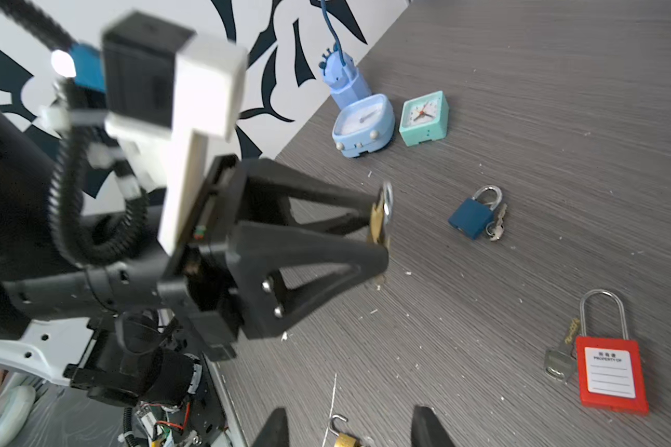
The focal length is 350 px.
Estimate how much forward motion is left before the fingertips draw even with the red padlock at pixel (612, 373). Answer in metres. Tell me briefly. 0.116 metres along the approach axis.
With respect to the gripper, is the red padlock at pixel (612, 373) located on the left or on the right? Tell me briefly. Right.
Wrist camera view: which way, up or down, to aim the gripper at the small open brass padlock at pixel (346, 446)? Tell me briefly. I'd say down.
